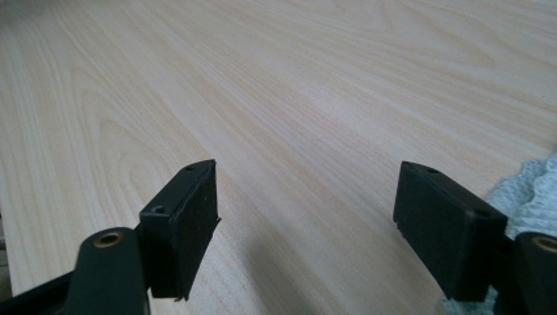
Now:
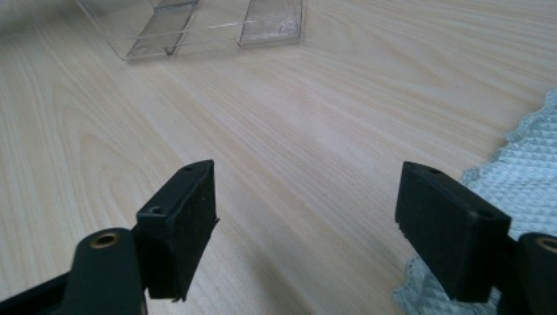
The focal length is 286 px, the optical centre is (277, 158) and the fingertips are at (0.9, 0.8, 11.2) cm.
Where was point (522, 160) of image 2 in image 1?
out of view
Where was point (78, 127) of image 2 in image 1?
[96, 112]
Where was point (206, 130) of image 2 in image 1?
[229, 115]
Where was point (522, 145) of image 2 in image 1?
out of view
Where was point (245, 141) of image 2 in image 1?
[270, 127]
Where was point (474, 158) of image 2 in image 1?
[535, 149]
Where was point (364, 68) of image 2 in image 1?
[401, 48]
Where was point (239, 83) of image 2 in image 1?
[263, 64]
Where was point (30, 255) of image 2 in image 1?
[52, 243]
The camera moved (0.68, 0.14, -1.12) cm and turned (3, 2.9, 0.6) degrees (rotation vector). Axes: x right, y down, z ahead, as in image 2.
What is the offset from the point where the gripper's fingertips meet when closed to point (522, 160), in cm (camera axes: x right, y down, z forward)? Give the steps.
Match in image 1: out of view, so can't triangulate
Estimated depth ≈ 11.1 cm
Right of the camera = (x − centre x) × depth ÷ focal length = (522 − 277) × 11.1 ÷ 286 = 9.5 cm
Down from the camera = (y − centre y) × depth ÷ focal length = (160 − 158) × 11.1 ÷ 286 = 0.1 cm
From the fingertips = (right, down, depth) − fingertips = (9.5, 0.1, 11.1) − (0.9, 0.8, 11.2) = (8.6, -0.7, -0.1) cm
Between the fingers? no
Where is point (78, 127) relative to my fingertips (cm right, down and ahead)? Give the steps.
Match in image 1: (96, 112)
Lens distortion: small
Without the rotation = (96, 112) rotated by (-3, -2.9, -0.6) degrees = (76, 128)
Parallax in x = 76 − 78 = -2 px, too small to triangulate
Estimated depth ≈ 19.2 cm
Right of the camera = (x − centre x) × depth ÷ focal length = (78 − 277) × 19.2 ÷ 286 = -13.4 cm
Down from the camera = (y − centre y) × depth ÷ focal length = (127 − 158) × 19.2 ÷ 286 = -2.1 cm
From the fingertips = (right, down, depth) − fingertips = (-13.4, -2.1, 19.2) − (0.9, 0.8, 11.2) = (-14.3, -2.9, 8.0) cm
Between the fingers? no
